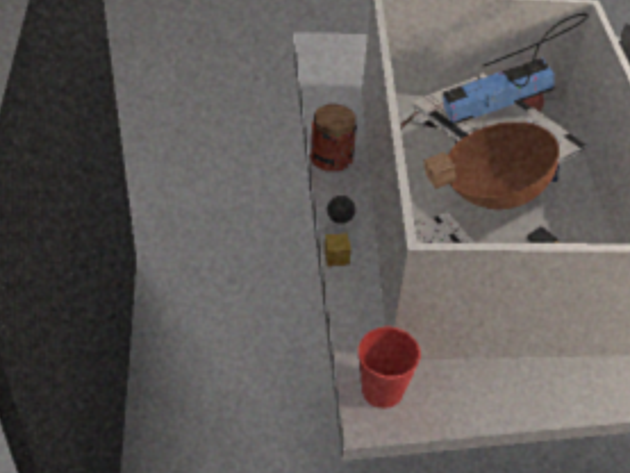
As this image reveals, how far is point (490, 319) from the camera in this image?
1.150m

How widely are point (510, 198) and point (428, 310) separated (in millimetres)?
197

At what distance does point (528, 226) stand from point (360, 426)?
458mm

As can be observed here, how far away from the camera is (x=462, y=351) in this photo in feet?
3.934

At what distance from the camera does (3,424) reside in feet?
3.207

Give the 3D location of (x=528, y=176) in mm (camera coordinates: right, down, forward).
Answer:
(318, -89, 1279)

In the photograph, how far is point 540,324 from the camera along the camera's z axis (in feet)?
3.810

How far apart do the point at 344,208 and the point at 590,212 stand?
41.5 cm

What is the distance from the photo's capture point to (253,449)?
6.076ft

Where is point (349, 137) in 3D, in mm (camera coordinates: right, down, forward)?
(56, -158, 1408)

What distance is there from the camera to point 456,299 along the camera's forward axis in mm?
1117

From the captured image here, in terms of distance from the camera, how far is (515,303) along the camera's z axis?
3.699 ft

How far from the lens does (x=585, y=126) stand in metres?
1.509
